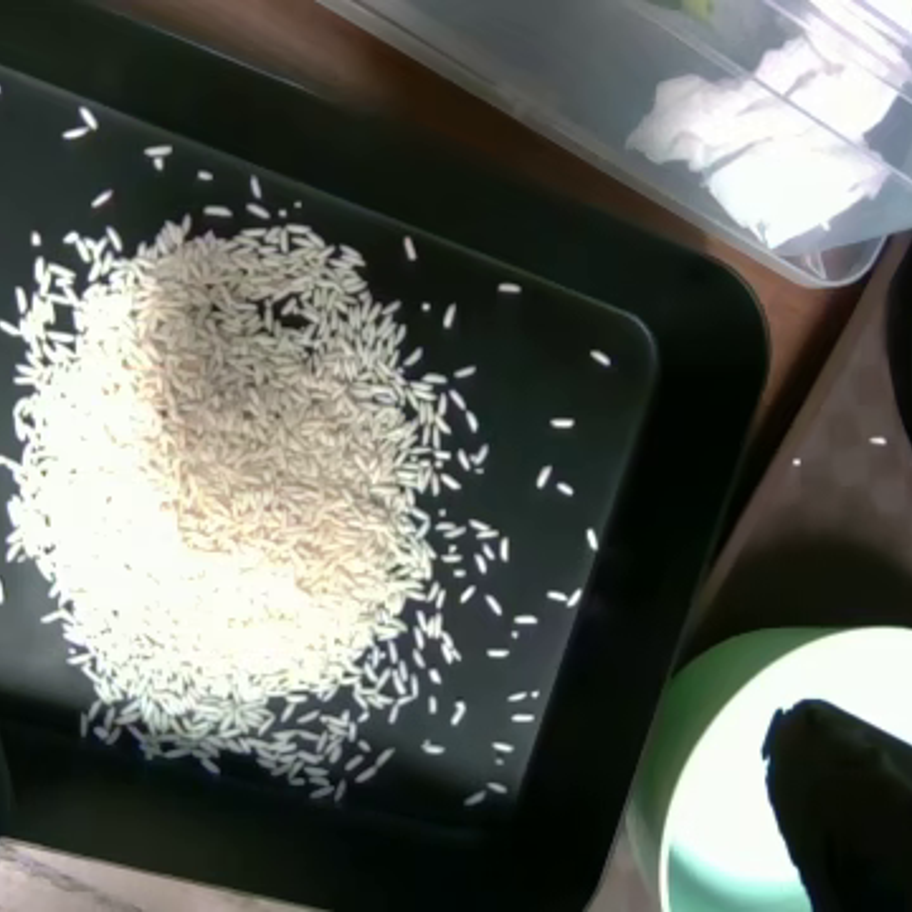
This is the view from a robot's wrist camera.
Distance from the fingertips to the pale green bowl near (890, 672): 0.209 m.
